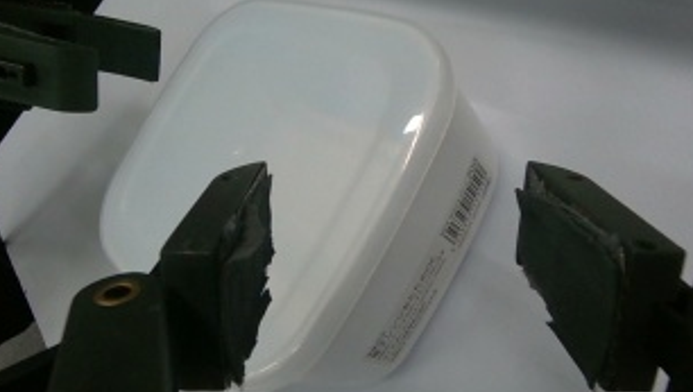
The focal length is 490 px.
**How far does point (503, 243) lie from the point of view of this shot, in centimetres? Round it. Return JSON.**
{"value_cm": 17}

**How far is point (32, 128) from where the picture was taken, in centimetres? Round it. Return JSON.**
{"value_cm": 43}

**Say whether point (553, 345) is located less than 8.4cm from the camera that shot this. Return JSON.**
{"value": false}

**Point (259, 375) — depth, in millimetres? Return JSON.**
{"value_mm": 126}

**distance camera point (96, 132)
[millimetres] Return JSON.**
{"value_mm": 359}

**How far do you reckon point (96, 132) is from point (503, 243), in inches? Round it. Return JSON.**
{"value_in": 12}

